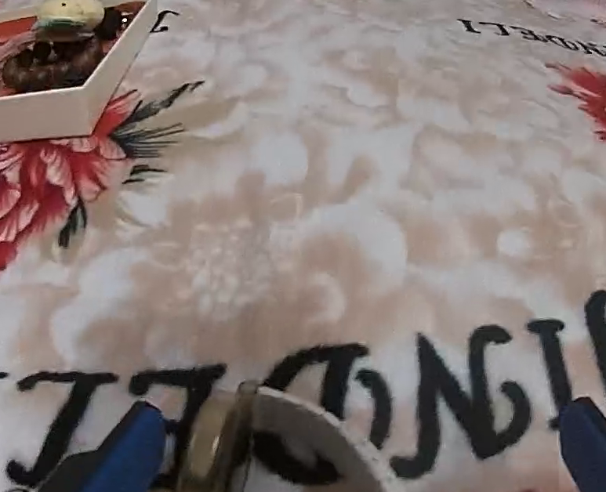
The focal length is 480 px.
The distance of the surface at (112, 203) from the surface at (430, 229) is about 0.159 metres.
The distance from the camera to the surface at (112, 203) is 0.235 metres.
For the surface at (362, 214) versus the surface at (522, 357), closer to the camera is the surface at (522, 357).
The camera is separated from the surface at (430, 229) by 0.219 metres.
